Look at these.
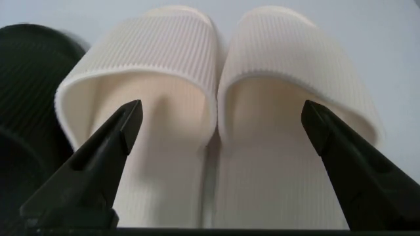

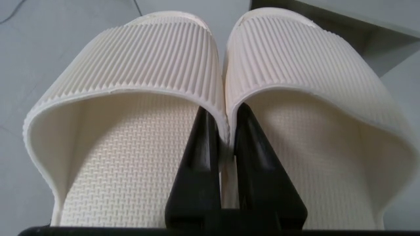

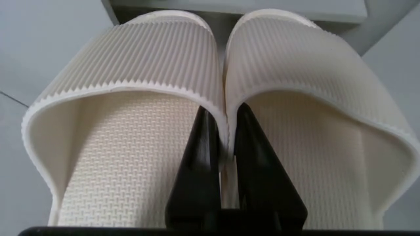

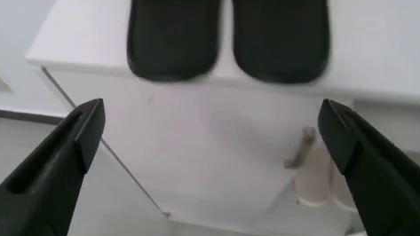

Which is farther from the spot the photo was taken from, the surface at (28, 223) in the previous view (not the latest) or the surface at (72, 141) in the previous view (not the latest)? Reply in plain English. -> Of the surface at (28, 223) in the previous view (not the latest) and the surface at (72, 141) in the previous view (not the latest), the more distant from the viewpoint is the surface at (28, 223) in the previous view (not the latest).
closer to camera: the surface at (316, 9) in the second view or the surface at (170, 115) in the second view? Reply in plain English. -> Comparing the surface at (316, 9) in the second view with the surface at (170, 115) in the second view, the nearer to the camera is the surface at (170, 115) in the second view.
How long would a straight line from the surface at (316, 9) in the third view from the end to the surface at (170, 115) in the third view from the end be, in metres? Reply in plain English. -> The vector from the surface at (316, 9) in the third view from the end to the surface at (170, 115) in the third view from the end has a length of 0.400m.
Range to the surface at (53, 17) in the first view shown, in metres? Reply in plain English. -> From the lens, the surface at (53, 17) in the first view shown is about 0.236m away.
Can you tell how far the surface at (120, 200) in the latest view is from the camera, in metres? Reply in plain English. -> As far as I can tell, the surface at (120, 200) in the latest view is 1.053m from the camera.
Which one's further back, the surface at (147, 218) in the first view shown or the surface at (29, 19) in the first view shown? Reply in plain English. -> Checking the surface at (147, 218) in the first view shown against the surface at (29, 19) in the first view shown, the farther from the camera turns out to be the surface at (29, 19) in the first view shown.
